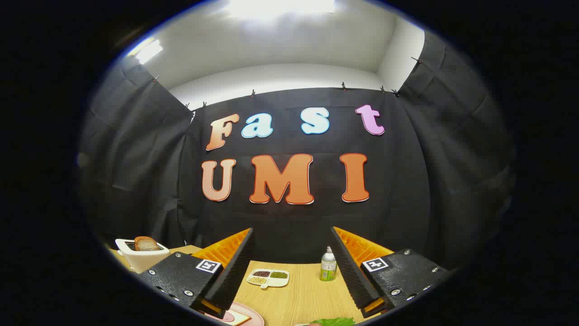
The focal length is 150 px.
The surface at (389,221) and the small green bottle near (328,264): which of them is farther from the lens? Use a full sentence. In terms of distance to the camera, between the surface at (389,221) and the small green bottle near (328,264) the larger belongs to the surface at (389,221).
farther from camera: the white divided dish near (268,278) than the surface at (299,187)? No.
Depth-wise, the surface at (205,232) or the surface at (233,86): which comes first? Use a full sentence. From the camera's viewpoint, the closer of the surface at (205,232) and the surface at (233,86) is the surface at (205,232).
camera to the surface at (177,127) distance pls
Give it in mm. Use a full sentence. The z-distance from the camera to the surface at (177,127) is 1055 millimeters.
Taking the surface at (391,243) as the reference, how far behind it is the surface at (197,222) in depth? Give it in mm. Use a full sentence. The depth gap between the surface at (391,243) and the farther surface at (197,222) is 295 millimeters.
